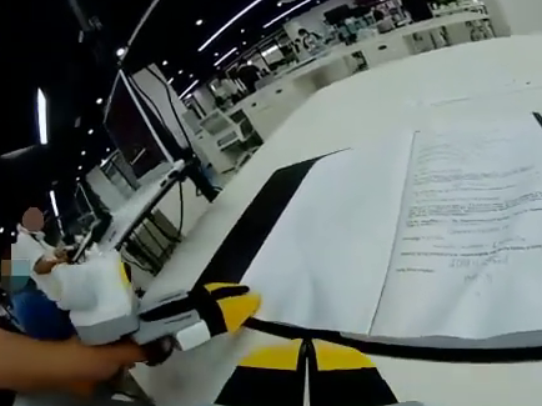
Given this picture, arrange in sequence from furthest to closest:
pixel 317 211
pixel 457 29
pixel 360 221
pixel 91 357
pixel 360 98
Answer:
pixel 457 29, pixel 360 98, pixel 317 211, pixel 360 221, pixel 91 357

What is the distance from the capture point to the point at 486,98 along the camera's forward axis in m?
0.304

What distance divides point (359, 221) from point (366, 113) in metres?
0.360

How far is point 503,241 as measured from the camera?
13.3cm

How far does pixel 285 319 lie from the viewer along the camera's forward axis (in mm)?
219

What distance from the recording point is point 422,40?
3138mm

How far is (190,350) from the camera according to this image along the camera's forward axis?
0.268 meters

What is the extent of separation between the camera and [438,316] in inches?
5.12

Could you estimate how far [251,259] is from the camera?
341mm

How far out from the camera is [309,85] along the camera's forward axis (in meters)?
2.684

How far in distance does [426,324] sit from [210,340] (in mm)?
227

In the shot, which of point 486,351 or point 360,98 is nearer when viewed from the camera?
point 486,351

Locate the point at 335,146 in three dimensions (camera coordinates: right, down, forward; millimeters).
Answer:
(116, -105, 469)

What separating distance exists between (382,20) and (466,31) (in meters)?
1.570

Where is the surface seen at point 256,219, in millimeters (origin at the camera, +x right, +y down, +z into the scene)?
(-23, 26, 425)

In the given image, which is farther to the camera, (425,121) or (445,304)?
(425,121)

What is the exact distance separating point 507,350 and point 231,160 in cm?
360.5
